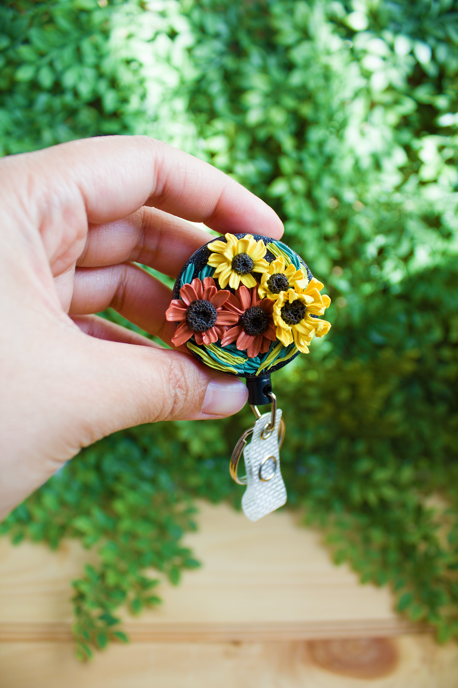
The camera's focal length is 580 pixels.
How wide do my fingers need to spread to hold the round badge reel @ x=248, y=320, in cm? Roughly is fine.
~4 cm
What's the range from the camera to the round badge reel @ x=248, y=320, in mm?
~157 mm
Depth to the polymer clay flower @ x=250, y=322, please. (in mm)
~157 mm
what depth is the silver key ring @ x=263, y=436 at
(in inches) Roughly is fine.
~7 in
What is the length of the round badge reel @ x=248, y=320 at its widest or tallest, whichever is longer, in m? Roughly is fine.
~0.08 m
